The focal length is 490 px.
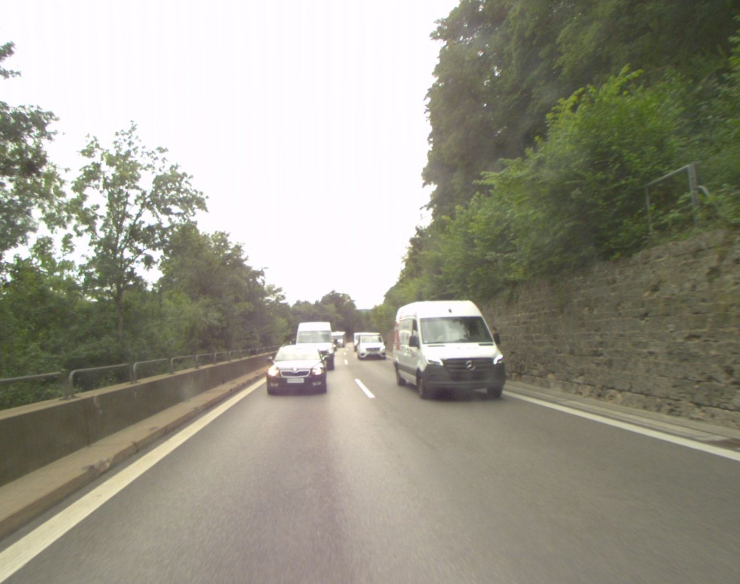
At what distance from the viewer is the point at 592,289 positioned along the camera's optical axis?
12.7 meters

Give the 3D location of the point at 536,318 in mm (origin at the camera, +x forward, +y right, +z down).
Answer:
(15387, 4767, 886)

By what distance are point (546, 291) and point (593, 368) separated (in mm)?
4018

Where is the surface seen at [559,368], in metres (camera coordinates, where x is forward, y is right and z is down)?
(13.05, 4.66, 2.00)

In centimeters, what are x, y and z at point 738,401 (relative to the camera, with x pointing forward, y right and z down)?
(772, 521, 163)

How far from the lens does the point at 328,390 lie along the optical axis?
15.7 metres

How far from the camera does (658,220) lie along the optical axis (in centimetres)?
1110

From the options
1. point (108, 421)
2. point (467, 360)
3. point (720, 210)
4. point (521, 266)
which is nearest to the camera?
point (108, 421)

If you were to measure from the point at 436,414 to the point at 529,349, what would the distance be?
5.86 m

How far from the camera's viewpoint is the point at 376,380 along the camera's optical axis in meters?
18.7

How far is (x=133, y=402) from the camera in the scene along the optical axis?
327 inches

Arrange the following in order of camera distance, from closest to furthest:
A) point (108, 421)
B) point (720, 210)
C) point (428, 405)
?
point (108, 421) → point (720, 210) → point (428, 405)

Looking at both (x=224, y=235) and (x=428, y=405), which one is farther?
(x=224, y=235)

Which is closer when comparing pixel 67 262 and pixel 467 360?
pixel 467 360

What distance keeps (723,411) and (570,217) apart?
267 inches

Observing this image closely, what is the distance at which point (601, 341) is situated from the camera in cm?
1166

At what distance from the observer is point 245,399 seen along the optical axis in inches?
537

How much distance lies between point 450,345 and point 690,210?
20.3 feet

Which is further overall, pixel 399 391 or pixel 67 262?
pixel 67 262

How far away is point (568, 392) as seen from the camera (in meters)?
12.4

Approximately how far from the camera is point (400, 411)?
10.9 meters

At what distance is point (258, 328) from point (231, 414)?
51514 mm

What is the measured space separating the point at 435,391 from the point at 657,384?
6.38 metres
